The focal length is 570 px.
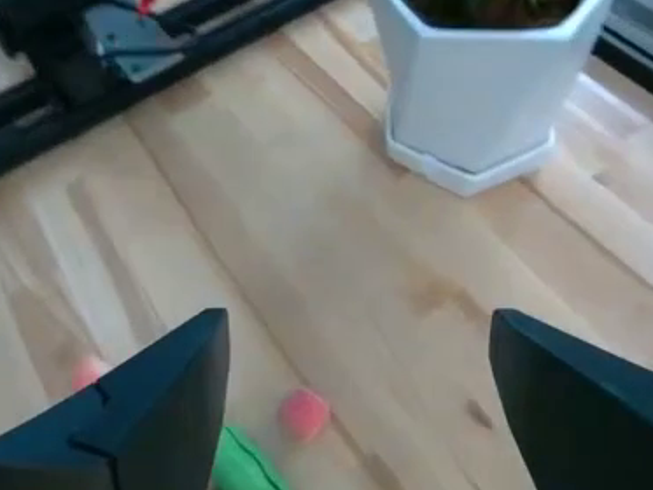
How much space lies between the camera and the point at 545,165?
1.380ft

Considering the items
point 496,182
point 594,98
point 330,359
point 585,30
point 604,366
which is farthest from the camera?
point 594,98

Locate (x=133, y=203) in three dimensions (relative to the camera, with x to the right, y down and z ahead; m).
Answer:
(-0.148, -0.032, 0.437)

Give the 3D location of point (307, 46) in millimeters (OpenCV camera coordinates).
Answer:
(-18, -179, 510)

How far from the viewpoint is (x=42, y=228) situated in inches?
17.04

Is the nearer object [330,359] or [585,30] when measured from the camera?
[585,30]

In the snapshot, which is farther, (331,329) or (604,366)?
(331,329)

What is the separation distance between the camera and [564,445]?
0.08 m

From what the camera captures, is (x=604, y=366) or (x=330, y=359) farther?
(x=330, y=359)

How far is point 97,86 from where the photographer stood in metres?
0.47

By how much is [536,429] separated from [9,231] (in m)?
0.44

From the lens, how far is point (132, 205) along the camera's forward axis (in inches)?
17.17

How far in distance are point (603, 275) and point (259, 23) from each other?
1.174 ft

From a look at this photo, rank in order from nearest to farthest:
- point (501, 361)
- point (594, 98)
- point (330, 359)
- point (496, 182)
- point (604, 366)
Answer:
point (604, 366)
point (501, 361)
point (330, 359)
point (496, 182)
point (594, 98)

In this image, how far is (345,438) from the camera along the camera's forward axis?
33.5cm

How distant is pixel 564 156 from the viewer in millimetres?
424

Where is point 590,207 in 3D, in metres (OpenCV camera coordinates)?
(0.185, -0.026, 0.400)

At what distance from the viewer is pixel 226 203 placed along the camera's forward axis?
42.9 centimetres

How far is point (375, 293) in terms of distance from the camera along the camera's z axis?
38.1 centimetres

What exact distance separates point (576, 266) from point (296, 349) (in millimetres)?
191

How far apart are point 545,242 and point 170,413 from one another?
1.175ft

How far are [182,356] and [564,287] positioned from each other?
0.34 m

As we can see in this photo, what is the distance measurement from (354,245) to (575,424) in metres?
0.32
